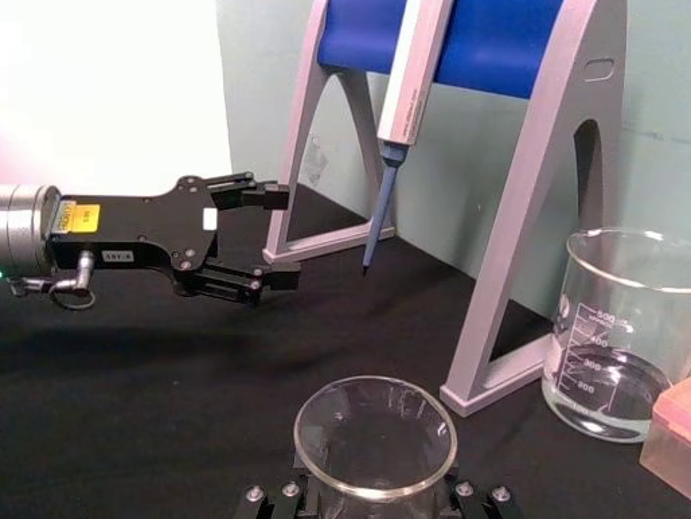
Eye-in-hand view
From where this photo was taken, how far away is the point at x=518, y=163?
32.0 centimetres.
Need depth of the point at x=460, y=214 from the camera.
55.3 centimetres.
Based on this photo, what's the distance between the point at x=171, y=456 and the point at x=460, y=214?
36.5 centimetres.
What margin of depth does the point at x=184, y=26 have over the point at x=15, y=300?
46.6 centimetres.
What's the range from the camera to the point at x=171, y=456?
32.3 centimetres.
